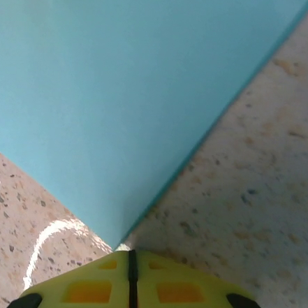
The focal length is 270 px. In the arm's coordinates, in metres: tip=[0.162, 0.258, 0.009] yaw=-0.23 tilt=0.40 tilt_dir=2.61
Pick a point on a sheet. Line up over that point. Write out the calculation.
Sheet: at (107, 97)
Where the gripper would land: (135, 260)
Error right in the picture: about -0.008 m
Error up in the picture: about 0.055 m
Picture right, in the arm's axes = (cos(yaw), sin(yaw)) = (cos(-0.23), sin(-0.23)) = (0.974, -0.228)
Picture up, in the arm's axes = (-sin(yaw), cos(yaw)) = (0.228, 0.974)
Move = error right * picture right + error up * picture up = -0.008 * (0.974, -0.228) + 0.055 * (0.228, 0.974) = (0.005, 0.055) m
New position = tip + move = (0.162, 0.258) + (0.005, 0.055) = (0.167, 0.313) m
Distance to move = sqrt(0.005^2 + 0.055^2) = 0.055 m
Lined up to begin with (within 0.02 m)? 0.055 >= 0.02, so no
